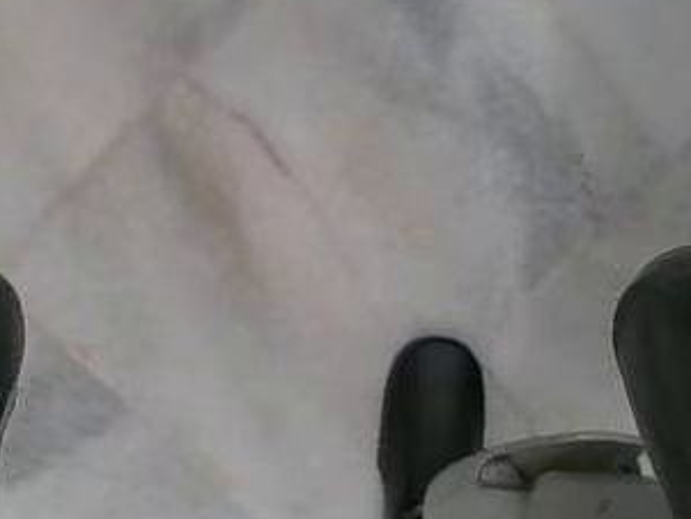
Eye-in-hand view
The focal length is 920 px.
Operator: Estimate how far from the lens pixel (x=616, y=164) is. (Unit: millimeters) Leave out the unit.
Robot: 626
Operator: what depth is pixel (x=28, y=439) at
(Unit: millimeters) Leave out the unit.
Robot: 615
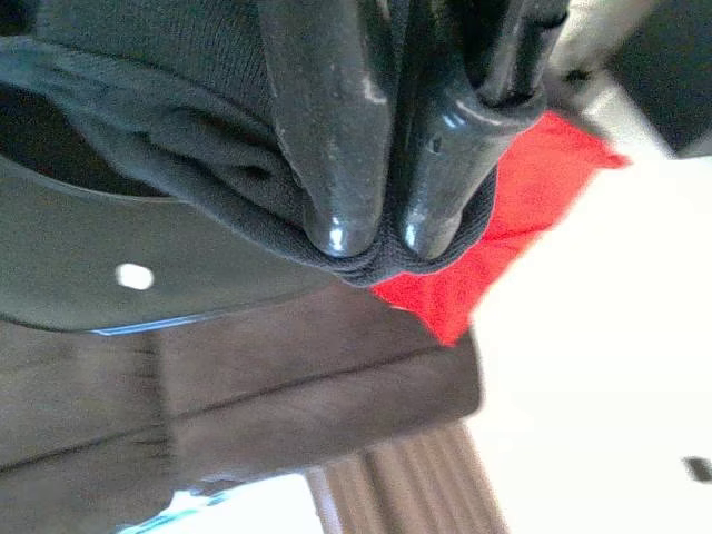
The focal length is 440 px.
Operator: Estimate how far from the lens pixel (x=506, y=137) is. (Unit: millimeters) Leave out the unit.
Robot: 61
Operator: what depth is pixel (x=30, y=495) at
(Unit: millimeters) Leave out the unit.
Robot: 817
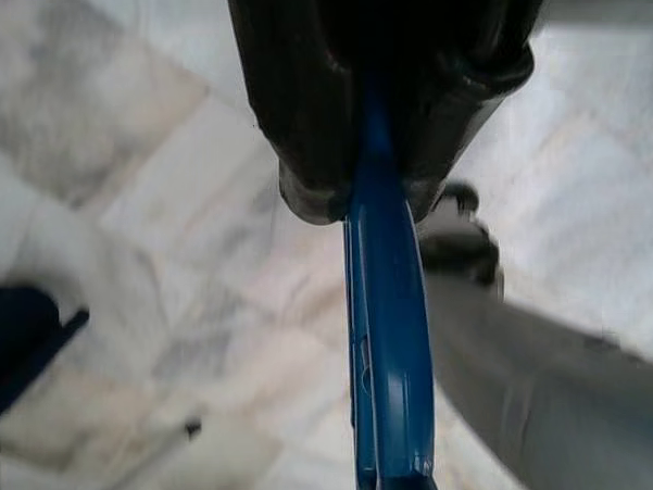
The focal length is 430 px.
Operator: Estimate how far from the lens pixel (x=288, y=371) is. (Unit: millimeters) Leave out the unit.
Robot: 824
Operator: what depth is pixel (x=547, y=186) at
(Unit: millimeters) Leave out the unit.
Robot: 707
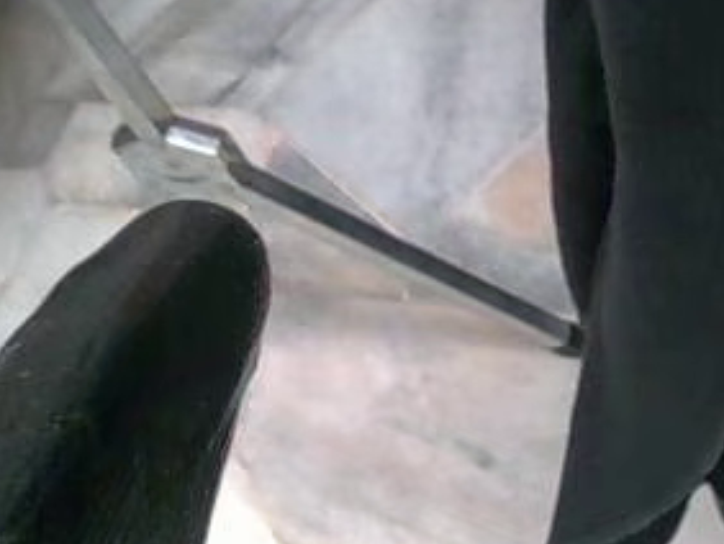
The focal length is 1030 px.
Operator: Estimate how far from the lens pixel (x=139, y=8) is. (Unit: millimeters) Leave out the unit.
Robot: 1167
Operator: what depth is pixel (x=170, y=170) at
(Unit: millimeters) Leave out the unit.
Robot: 644
